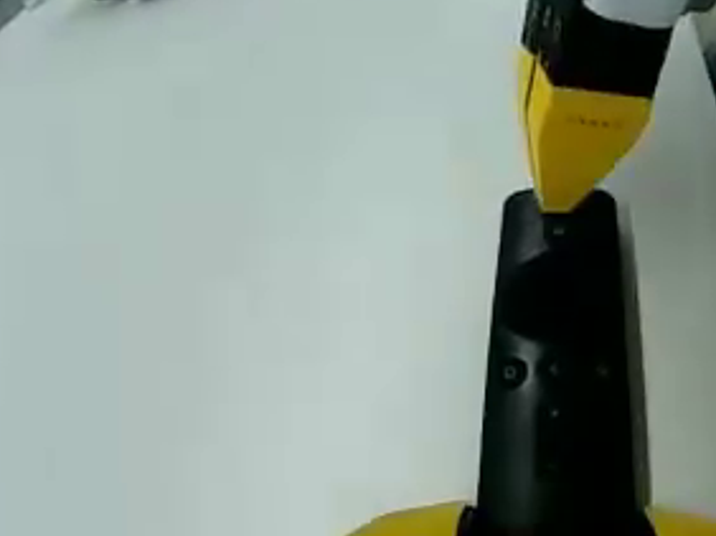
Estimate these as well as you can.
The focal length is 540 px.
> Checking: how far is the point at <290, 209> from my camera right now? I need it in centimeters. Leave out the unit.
21.9
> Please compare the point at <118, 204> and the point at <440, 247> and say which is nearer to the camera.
point at <440, 247>
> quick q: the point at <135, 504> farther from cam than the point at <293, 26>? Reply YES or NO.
NO
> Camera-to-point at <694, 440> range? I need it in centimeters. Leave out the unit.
11.7
